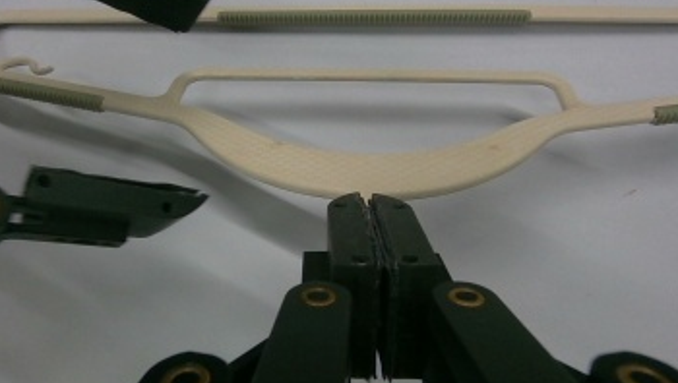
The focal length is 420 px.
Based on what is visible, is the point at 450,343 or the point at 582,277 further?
the point at 582,277

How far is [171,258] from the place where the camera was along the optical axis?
0.158m

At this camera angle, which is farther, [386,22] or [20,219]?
[386,22]

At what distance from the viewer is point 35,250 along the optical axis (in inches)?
6.34

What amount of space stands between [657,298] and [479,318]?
0.121 m

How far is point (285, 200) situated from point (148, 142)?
70mm

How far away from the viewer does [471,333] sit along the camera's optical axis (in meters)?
0.061

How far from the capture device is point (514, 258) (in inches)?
6.08

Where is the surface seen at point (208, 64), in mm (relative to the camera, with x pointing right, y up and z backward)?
(-63, 61, -203)

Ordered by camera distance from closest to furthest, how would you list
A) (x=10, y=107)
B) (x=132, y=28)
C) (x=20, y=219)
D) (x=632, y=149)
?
(x=20, y=219) < (x=632, y=149) < (x=10, y=107) < (x=132, y=28)

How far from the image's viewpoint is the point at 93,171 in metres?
0.178

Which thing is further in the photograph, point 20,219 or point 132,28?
point 132,28

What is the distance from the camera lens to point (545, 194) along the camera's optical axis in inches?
6.53

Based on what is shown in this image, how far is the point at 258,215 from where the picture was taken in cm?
16.5

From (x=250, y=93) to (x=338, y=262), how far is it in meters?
0.137

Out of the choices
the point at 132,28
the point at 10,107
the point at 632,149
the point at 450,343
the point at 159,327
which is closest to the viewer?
the point at 450,343

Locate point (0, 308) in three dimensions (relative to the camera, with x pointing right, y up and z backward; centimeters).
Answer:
(-12.5, -4.3, -15.1)

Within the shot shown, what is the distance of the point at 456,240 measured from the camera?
15.8 centimetres

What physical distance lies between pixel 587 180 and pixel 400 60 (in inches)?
3.77

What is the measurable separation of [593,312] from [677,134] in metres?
0.089

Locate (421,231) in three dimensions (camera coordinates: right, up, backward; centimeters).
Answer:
(1.7, -0.8, -8.7)

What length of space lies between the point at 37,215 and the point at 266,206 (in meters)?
0.085

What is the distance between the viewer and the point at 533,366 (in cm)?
5.5
